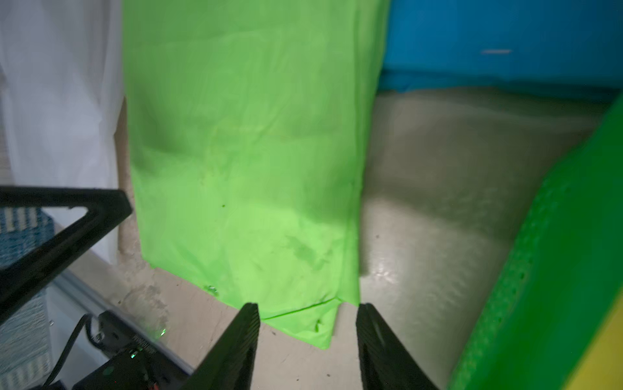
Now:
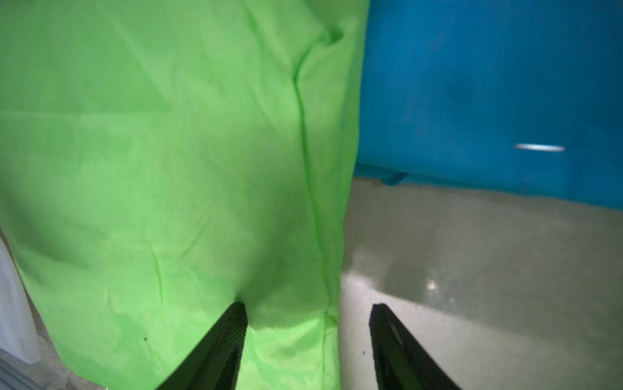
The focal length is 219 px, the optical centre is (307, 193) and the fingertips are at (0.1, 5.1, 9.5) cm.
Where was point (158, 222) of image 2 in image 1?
[253, 108]
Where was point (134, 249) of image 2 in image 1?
[232, 131]
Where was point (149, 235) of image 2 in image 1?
[245, 118]
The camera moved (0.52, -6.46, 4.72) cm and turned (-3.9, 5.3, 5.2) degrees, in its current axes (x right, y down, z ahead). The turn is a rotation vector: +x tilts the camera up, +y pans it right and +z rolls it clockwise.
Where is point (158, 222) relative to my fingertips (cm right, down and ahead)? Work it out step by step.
Match in image 1: (253, 108)
Lens distortion: small, but non-square pixels can throw off triangulation
Depth by eye ≈ 9.3 cm
Right of the camera = (x - centre x) × depth / focal length = (158 - 307) × 9.3 / 219 = -6.3 cm
Down from the camera = (y - centre y) × depth / focal length = (222 - 193) × 9.3 / 219 = 1.2 cm
From the fingertips = (right, down, depth) - fingertips = (-6.3, 1.2, 9.3) - (0.1, 5.1, 9.5) = (-6.4, -3.9, -0.2) cm
Between the fingers? no
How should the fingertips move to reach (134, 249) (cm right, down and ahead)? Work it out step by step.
Match in image 1: (232, 131)
Lens distortion: small, but non-square pixels can throw off triangulation
Depth by eye ≈ 10.2 cm
Right of the camera ≈ -8.1 cm
Down from the camera ≈ 2.4 cm
From the fingertips = (right, down, depth) - fingertips = (-8.1, 2.4, 10.2) - (0.1, 5.1, 9.5) = (-8.2, -2.7, 0.7) cm
Between the fingers? no
